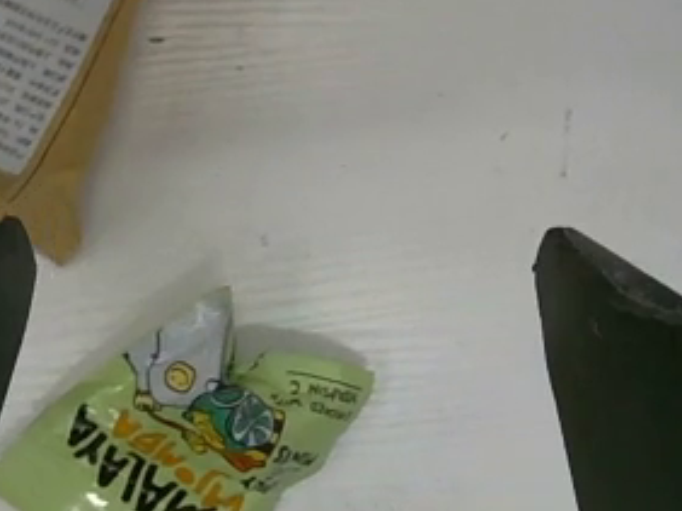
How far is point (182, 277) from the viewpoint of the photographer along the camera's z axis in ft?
1.023

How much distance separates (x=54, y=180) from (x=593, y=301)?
0.611 feet

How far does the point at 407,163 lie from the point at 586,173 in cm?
6.4

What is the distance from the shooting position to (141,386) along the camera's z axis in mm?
299

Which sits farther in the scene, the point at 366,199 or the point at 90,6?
the point at 366,199

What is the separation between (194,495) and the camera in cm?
31.5

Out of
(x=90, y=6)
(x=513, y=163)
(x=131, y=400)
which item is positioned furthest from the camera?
(x=513, y=163)

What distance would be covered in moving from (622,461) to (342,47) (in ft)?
0.712

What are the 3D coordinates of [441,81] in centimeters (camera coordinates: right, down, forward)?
(3.4, -5.9, 31.6)

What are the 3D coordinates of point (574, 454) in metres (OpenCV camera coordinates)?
(0.032, 0.027, 0.136)

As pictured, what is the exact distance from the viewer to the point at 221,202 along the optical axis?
30.9 centimetres

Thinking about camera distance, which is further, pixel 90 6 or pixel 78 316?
pixel 78 316

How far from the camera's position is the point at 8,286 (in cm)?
14.0

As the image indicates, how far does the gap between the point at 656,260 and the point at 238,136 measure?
6.10 inches

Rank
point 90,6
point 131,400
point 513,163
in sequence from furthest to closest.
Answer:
point 513,163 → point 131,400 → point 90,6

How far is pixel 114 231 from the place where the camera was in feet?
1.000

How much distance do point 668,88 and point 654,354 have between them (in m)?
0.254

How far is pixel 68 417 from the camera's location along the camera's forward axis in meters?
0.305

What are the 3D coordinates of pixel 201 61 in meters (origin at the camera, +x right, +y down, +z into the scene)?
(-0.045, -0.063, 0.301)

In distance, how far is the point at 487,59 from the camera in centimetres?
31.7

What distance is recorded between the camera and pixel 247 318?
1.043 feet

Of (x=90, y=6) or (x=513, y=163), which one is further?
(x=513, y=163)

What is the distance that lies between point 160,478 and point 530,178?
158 millimetres
